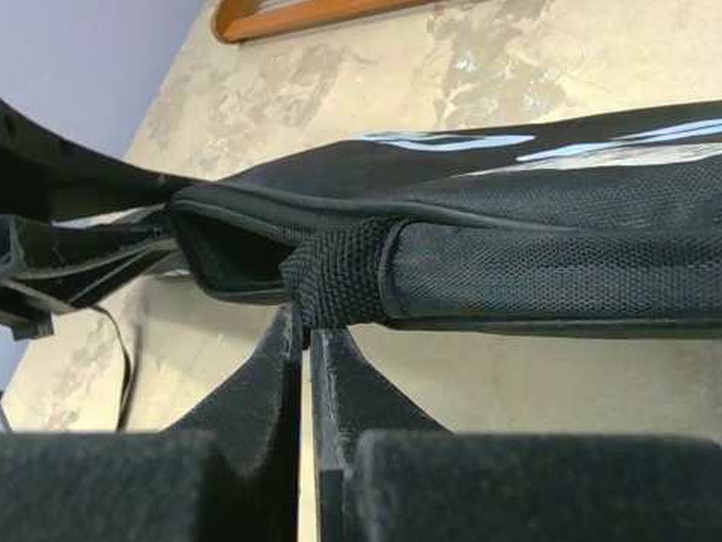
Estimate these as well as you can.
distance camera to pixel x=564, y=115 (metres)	0.350
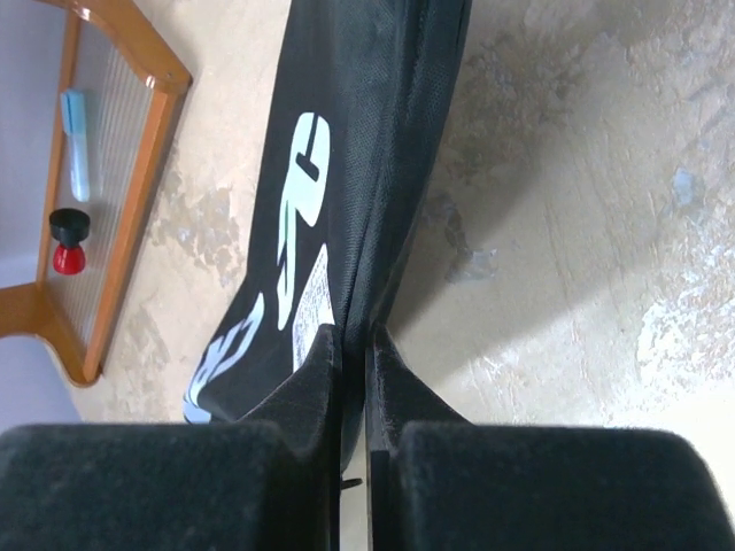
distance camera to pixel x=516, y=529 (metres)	0.030
